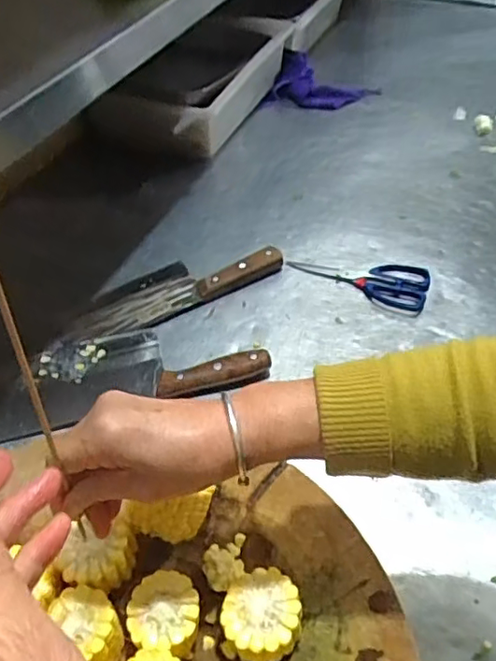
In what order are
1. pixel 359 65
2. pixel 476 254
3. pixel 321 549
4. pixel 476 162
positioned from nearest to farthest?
pixel 321 549 → pixel 476 254 → pixel 476 162 → pixel 359 65

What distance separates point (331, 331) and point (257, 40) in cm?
69.0

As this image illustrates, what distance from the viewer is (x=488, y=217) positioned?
0.838m

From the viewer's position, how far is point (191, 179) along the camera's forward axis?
93.2 cm

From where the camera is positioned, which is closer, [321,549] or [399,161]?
[321,549]

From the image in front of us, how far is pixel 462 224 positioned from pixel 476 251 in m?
0.058

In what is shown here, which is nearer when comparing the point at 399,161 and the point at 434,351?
the point at 434,351

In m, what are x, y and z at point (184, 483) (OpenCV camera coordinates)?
(-0.037, 0.090, 0.347)

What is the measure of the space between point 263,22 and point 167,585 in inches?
39.84

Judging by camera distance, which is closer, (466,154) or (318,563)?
(318,563)

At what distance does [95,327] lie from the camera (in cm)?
70.6

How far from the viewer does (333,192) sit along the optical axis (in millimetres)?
883

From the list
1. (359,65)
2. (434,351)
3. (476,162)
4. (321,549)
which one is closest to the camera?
(434,351)

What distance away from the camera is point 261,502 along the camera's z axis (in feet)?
1.555

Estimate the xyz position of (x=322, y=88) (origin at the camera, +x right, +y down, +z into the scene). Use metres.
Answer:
(0.140, -0.452, 1.086)

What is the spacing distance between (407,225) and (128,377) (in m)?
0.451

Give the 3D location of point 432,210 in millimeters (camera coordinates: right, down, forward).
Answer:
(272, -177, 863)

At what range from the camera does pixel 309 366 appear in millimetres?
679

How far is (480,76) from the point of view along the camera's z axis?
3.761 ft

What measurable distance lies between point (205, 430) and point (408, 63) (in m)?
1.104

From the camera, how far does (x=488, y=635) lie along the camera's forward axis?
18.92 inches

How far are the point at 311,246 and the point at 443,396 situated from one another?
49.3cm

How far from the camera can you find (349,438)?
341 mm
